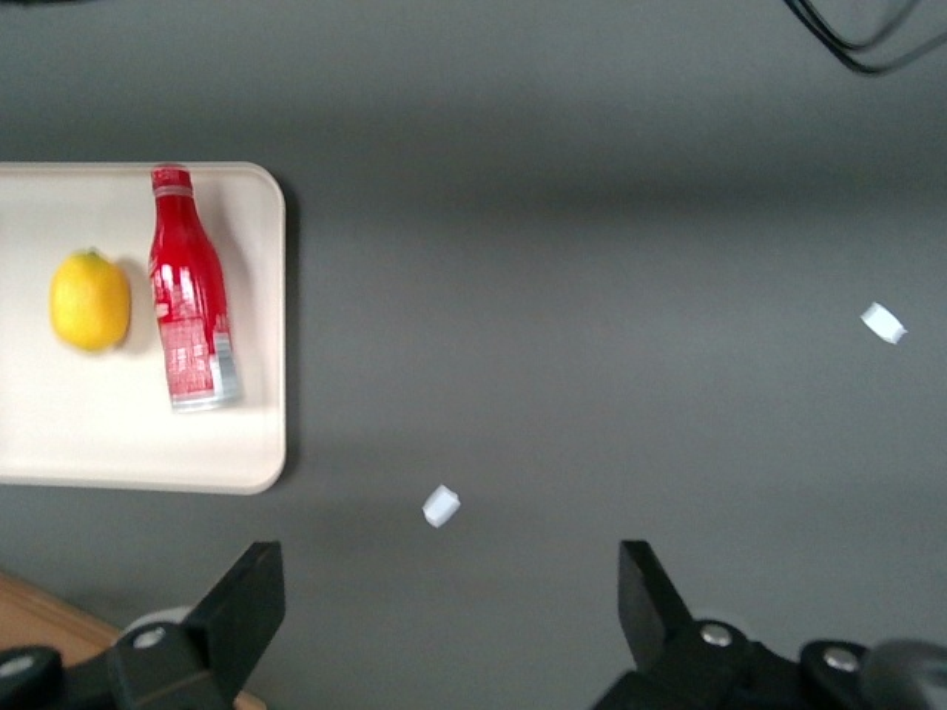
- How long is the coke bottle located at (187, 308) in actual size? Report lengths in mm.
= 188
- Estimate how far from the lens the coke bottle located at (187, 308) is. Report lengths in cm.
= 43.7
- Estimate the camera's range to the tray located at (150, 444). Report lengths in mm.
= 484
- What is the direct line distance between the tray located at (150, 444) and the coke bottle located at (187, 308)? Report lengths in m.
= 0.134
